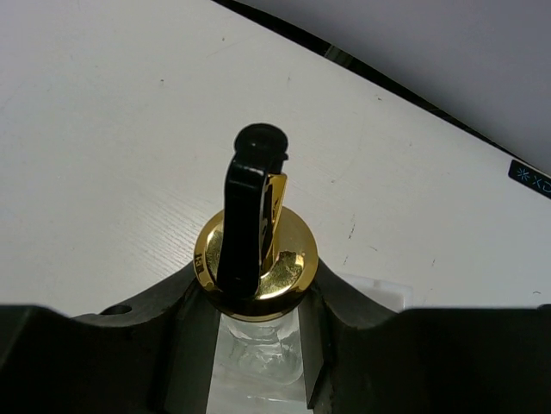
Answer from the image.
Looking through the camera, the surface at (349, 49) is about 51 cm away.
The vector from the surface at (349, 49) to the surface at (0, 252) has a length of 52 cm.
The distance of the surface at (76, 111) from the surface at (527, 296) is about 60 cm.
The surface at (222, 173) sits 41 cm from the camera.
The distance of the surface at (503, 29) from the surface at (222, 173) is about 37 cm.
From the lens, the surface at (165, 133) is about 42 cm away.
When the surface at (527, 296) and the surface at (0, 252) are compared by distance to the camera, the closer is the surface at (0, 252).
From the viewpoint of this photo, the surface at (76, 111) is 42 cm away.
